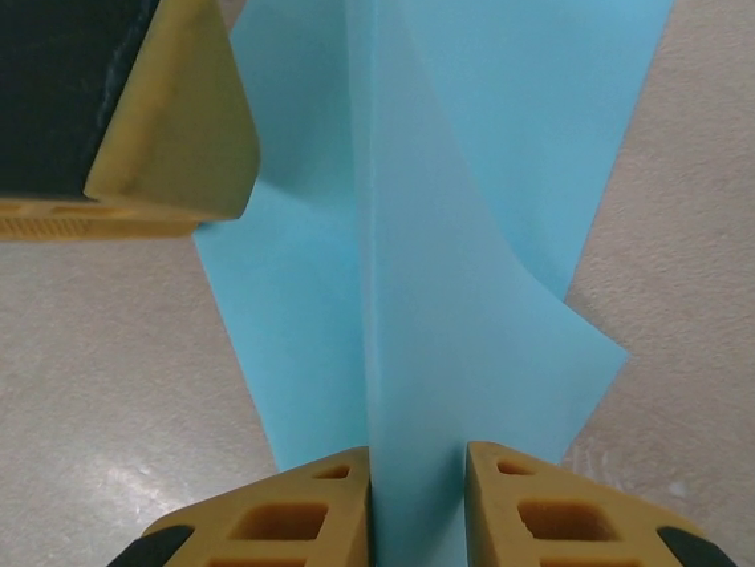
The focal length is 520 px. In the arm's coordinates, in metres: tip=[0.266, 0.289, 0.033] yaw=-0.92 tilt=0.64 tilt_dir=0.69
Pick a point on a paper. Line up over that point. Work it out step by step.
Paper: at (451, 203)
Going straight down, the gripper lands at: (425, 468)
Gap right in the image ≈ 0.005 m
Gap up in the image ≈ 0.053 m
Image right, in the arm's axes = (cos(yaw), sin(yaw)) = (cos(-0.92), sin(-0.92)) = (0.606, -0.796)
Image up, in the arm's axes = (-sin(yaw), cos(yaw)) = (0.796, 0.606)
Move = gap right * image right + gap up * image up = 0.005 * (0.606, -0.796) + 0.053 * (0.796, 0.606) = (0.045, 0.028) m
New position = tip + move = (0.266, 0.289) + (0.045, 0.028) = (0.311, 0.317) m
Distance to move = sqrt(0.045^2 + 0.028^2) = 0.053 m
Already lined up (within 0.02 m)? 0.053 >= 0.02, so no
